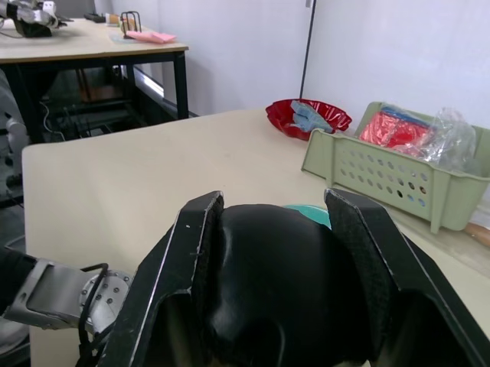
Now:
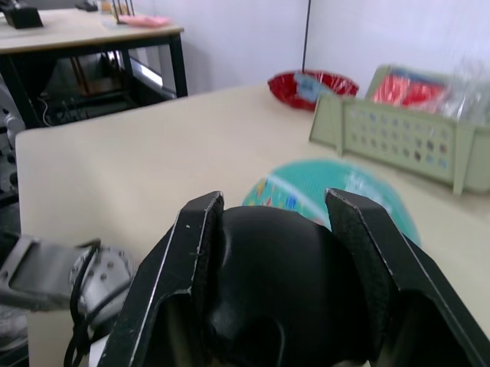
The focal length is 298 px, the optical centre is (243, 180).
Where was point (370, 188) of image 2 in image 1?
hidden
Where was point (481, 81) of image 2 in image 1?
[459, 129]
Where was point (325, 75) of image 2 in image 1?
[320, 105]
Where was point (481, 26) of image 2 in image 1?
[464, 73]
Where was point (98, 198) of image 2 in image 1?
[99, 218]
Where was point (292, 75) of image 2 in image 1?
[289, 103]
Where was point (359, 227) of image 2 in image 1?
on the gripper
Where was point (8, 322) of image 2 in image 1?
out of view
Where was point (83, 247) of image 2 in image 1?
[89, 270]
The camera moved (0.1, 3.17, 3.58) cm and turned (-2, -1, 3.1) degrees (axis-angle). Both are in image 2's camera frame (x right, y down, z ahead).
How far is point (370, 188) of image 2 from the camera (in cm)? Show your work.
Same point in image 1: hidden, so can't triangulate
Depth ≈ 23.7 cm
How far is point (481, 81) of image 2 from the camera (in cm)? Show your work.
Same point in image 1: (459, 129)
Lens distortion: too large to triangulate
Depth ≈ 47.2 cm
